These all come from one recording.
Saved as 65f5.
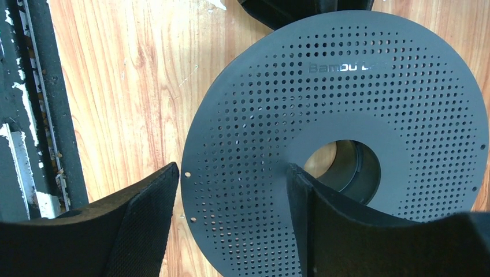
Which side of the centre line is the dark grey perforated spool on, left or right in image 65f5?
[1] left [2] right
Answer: [2]
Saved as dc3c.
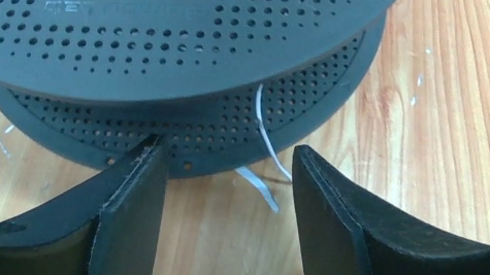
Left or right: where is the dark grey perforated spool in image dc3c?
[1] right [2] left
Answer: [2]
